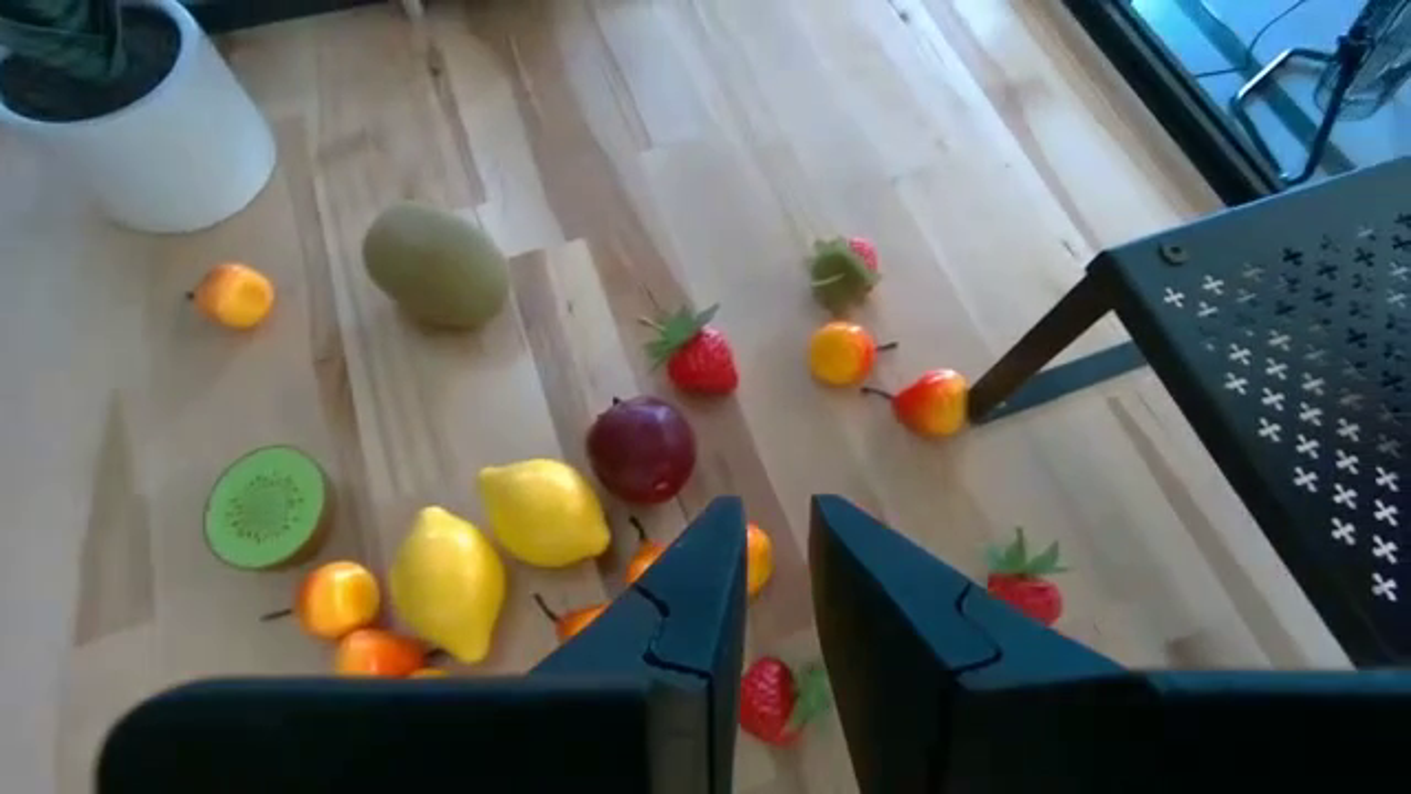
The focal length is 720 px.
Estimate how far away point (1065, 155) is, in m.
0.43
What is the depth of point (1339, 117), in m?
1.60
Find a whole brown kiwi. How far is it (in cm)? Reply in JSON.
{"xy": [437, 263], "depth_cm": 32.7}
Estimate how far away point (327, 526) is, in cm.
30.3
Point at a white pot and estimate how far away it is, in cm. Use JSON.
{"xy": [146, 115], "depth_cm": 32.3}
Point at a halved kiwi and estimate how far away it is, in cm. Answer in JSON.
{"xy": [267, 506], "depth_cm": 29.0}
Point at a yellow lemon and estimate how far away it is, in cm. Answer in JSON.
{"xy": [543, 512], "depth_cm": 29.1}
